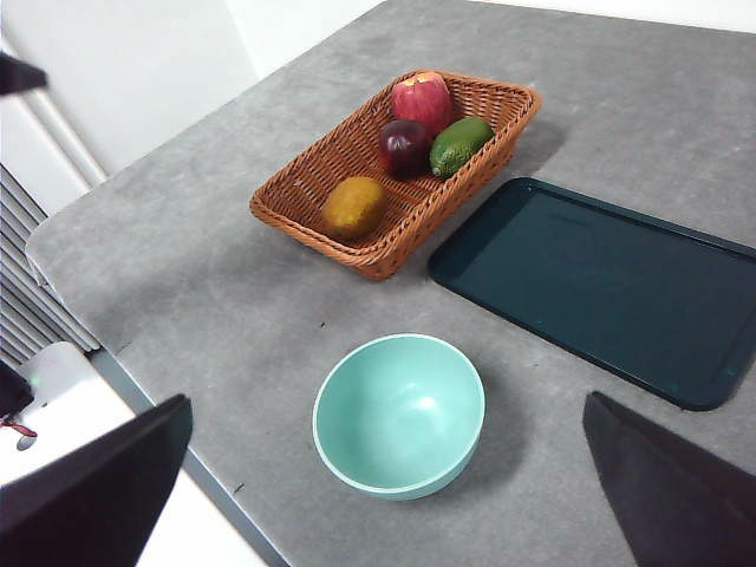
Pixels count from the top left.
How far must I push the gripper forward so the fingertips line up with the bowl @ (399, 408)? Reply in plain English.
The forward distance from the fingertips along the gripper's pointing direction to the bowl @ (399, 408) is 24.8 cm.
